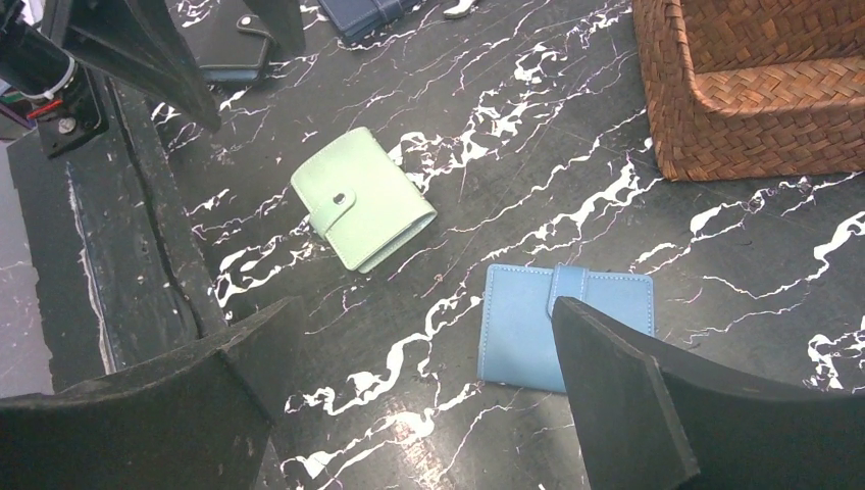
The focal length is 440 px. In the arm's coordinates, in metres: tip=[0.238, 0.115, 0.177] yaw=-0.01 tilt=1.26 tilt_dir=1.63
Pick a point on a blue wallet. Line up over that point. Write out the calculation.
Blue wallet: at (517, 359)
Going straight down, the gripper lands at: (473, 367)
Gap right in the image ≈ 0.030 m
Gap up in the image ≈ 0.000 m
Image right, in the arm's axes = (cos(yaw), sin(yaw)) = (cos(-0.01), sin(-0.01)) = (1.000, -0.010)
Image up, in the arm's axes = (-sin(yaw), cos(yaw)) = (0.010, 1.000)
Move = gap right × image right + gap up × image up = 0.030 × (1.000, -0.010) + 0.000 × (0.010, 1.000) = (0.030, 0.000) m
New position = tip + move = (0.238, 0.115) + (0.030, 0.000) = (0.268, 0.115) m
Distance to move = √(0.030² + 0.000²) = 0.030 m
Lined up before moving (within 0.02 m)? 0.030 ≥ 0.02, so no
